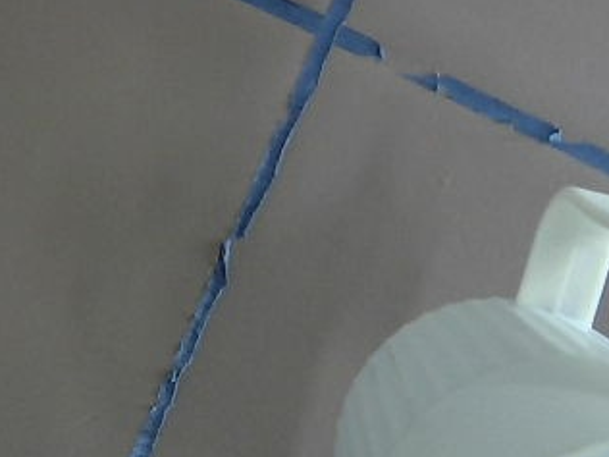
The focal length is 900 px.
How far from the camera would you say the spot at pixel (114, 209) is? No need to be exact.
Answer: The spot at pixel (114, 209) appears at a camera distance of 40 cm.
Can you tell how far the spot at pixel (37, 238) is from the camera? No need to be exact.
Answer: The spot at pixel (37, 238) is at a depth of 40 cm.
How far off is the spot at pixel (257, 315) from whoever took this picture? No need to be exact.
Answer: The scene depth at the spot at pixel (257, 315) is 42 cm.
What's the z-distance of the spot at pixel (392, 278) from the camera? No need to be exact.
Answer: The distance from the camera to the spot at pixel (392, 278) is 43 cm.
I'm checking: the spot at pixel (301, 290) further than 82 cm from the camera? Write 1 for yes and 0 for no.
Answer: 0
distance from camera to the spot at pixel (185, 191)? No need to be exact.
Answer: The distance from the camera to the spot at pixel (185, 191) is 40 cm.
